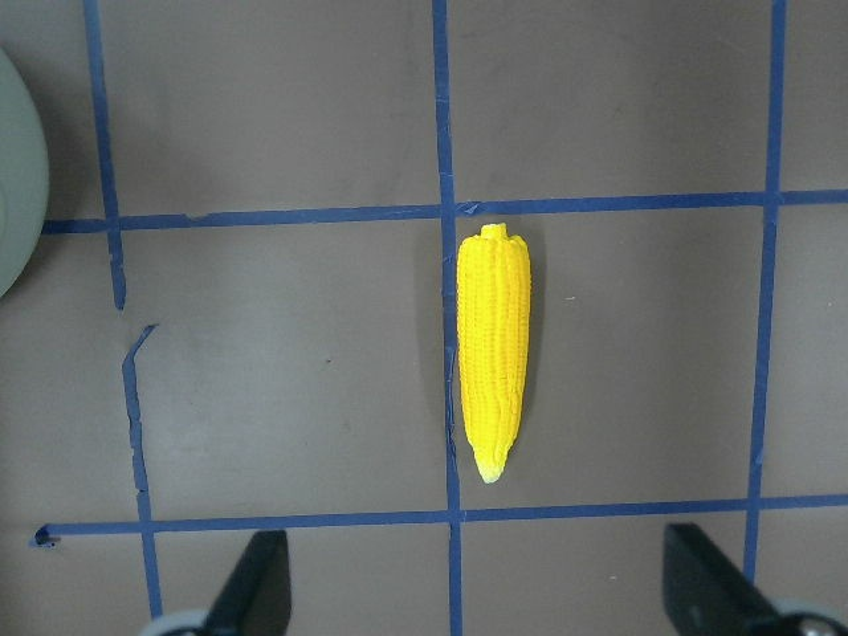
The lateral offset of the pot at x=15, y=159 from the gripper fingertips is 0.286 metres left.
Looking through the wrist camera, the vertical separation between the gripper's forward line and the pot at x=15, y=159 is 0.135 metres up.
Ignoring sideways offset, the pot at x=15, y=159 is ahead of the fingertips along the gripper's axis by 0.262 metres.
